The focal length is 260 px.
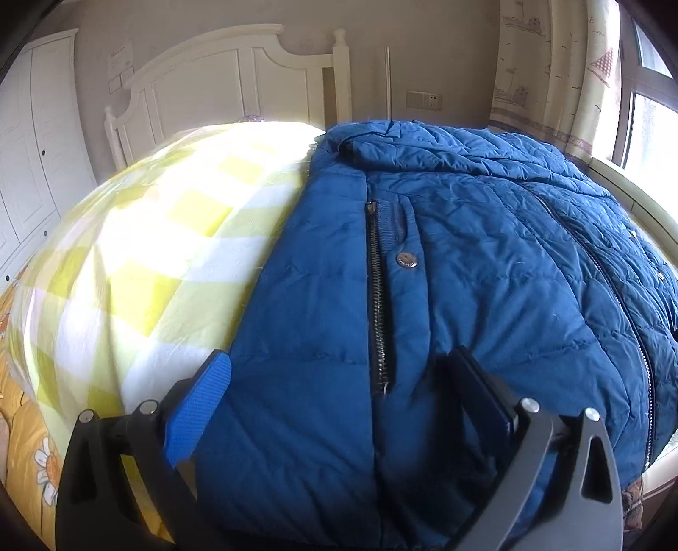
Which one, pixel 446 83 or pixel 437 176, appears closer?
pixel 437 176

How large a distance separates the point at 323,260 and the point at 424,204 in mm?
111

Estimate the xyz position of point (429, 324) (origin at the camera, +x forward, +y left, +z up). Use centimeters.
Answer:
(11.5, -4.3, -2.1)

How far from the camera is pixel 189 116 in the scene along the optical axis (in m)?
1.019

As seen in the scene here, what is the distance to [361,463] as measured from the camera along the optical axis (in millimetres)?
74

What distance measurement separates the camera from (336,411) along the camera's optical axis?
0.088 metres

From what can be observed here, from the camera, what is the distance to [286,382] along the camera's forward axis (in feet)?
0.319

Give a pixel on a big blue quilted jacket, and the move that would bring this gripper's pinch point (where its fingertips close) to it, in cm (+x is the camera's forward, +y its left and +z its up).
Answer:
[487, 254], offset (1.4, -9.4, 5.0)

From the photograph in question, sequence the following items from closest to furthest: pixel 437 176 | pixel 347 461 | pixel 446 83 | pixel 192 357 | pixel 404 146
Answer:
pixel 347 461 < pixel 192 357 < pixel 437 176 < pixel 404 146 < pixel 446 83

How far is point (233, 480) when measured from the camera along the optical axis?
6.8 cm

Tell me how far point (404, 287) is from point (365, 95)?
1.211 m

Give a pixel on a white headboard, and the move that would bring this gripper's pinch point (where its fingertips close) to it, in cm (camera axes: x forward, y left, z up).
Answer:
(229, 81), offset (78.0, 52.0, 98.5)

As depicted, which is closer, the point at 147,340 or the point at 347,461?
the point at 347,461

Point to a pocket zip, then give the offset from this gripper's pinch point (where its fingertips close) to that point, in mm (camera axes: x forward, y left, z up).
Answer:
[379, 297], offset (2, -22, 26)

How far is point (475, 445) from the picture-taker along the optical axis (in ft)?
0.245

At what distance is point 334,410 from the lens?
0.290 ft

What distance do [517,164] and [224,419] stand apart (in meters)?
0.397

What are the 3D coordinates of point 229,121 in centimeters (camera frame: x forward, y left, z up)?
(105.4, 54.2, 78.7)

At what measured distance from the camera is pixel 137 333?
13.1 centimetres

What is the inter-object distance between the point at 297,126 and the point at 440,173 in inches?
15.32
